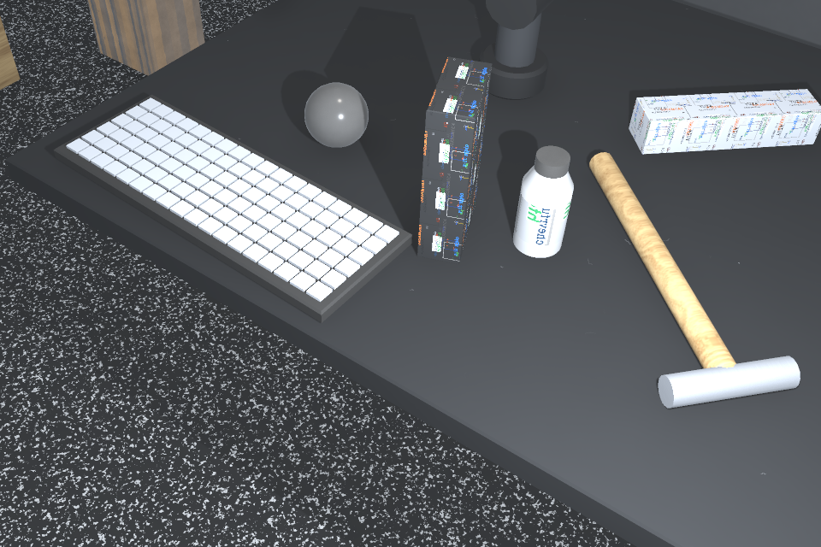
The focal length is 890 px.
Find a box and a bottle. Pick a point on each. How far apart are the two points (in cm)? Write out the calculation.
Box: pixel (452, 157), depth ≈ 73.6 cm
Bottle: pixel (544, 203), depth ≈ 78.3 cm
Gap across the image ≈ 9.0 cm
Depth gap = 78.3 − 73.6 = 4.7 cm
Total distance = √(gap across the image² + depth gap²) = √(9.0² + 4.7²) = 10.2 cm
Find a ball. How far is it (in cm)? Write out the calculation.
Location: (336, 114)
Edge pixels: (313, 92), (359, 138)
Size in the image = √((359 − 313)² + (138 − 92)²) = 65 px
True size ≈ 6.5 cm
Depth = focal length × true size / size in the image = 890 × 6.5 / 65 = 89.0 cm
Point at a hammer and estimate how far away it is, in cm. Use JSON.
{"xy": [688, 312], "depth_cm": 75.5}
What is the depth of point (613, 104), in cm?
101.4
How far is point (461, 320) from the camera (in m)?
0.770
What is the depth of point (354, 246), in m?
0.806
